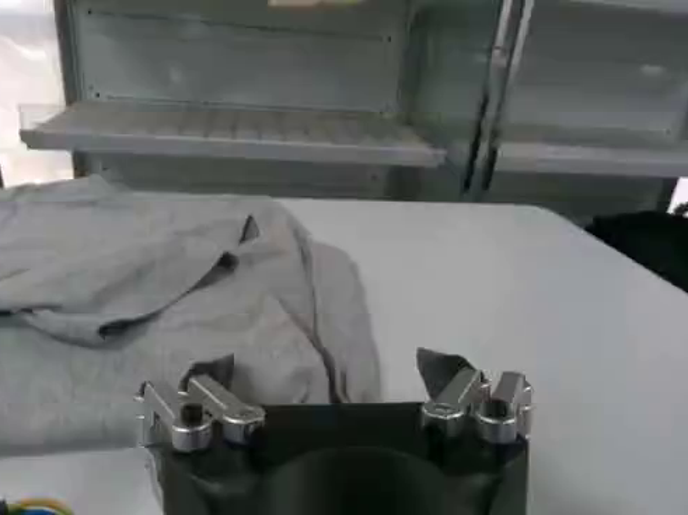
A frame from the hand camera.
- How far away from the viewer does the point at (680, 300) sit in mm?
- 389 mm
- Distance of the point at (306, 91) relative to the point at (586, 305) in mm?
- 1131 mm
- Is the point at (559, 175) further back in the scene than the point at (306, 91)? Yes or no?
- yes
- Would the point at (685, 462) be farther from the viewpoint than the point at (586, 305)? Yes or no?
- no
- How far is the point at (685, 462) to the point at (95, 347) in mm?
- 307 mm
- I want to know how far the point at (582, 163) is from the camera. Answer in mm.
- 1188 mm
